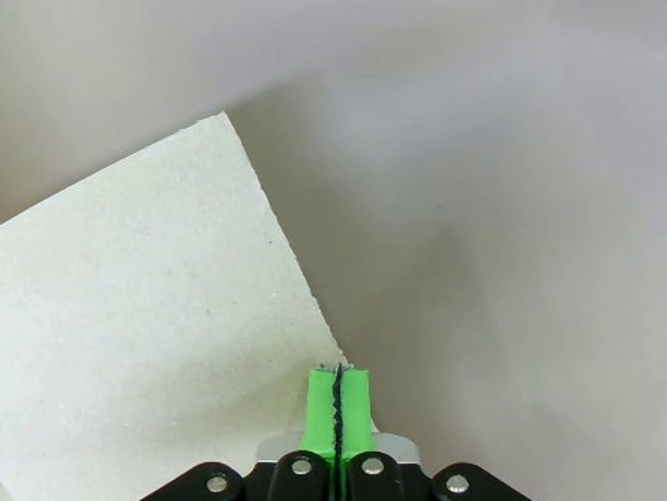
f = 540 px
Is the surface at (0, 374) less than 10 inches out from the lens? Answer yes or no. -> yes
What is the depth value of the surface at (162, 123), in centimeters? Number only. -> 21.8
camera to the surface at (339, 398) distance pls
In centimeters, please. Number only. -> 12.7
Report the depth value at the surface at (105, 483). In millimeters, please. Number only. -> 145
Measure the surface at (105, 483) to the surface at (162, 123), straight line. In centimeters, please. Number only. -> 14.5
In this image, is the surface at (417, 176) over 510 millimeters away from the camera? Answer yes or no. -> no
